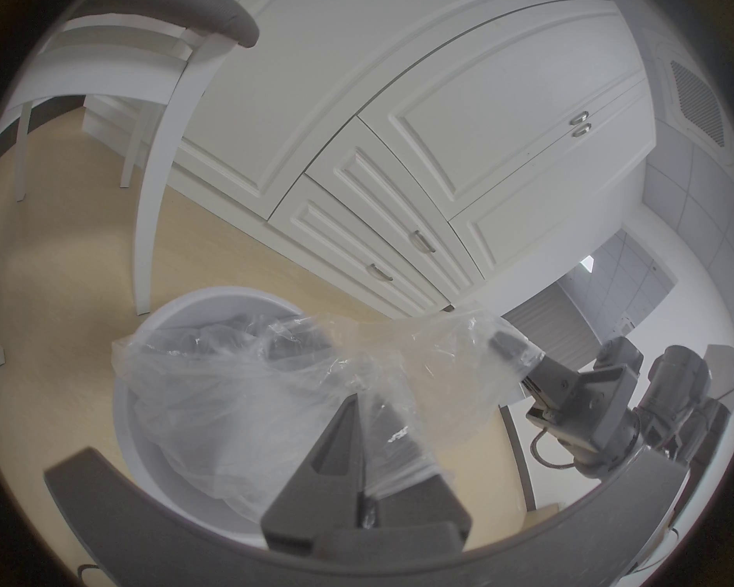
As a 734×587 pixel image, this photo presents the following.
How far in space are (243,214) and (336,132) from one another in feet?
1.101

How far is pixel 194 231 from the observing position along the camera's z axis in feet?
1.316

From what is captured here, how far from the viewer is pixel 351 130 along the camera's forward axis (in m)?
0.376

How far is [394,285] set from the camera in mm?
765

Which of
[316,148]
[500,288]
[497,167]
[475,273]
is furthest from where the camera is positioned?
[500,288]

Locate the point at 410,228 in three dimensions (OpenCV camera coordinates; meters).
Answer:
(0.130, -0.196, 0.585)

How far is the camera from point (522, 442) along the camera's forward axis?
1309 mm

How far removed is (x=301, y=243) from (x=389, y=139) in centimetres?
37.9

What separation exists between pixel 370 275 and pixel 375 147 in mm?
414

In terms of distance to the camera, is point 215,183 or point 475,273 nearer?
point 215,183

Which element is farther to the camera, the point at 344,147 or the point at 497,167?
the point at 497,167

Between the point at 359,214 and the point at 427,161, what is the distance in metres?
0.228

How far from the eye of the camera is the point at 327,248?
0.614 metres

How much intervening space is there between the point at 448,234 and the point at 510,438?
2076mm

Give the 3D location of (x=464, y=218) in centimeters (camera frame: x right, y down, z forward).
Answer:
(31.0, -23.7, 58.0)

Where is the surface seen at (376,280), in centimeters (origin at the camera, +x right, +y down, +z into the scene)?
(3.5, -4.9, 73.9)

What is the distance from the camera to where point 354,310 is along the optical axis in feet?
2.505

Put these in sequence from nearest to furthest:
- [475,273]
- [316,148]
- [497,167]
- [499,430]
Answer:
1. [316,148]
2. [497,167]
3. [475,273]
4. [499,430]

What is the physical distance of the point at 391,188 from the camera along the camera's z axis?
491 millimetres

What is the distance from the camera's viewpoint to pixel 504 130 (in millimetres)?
375

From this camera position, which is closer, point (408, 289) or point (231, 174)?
point (231, 174)

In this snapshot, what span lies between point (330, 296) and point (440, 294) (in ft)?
1.501

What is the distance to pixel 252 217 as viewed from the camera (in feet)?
1.657
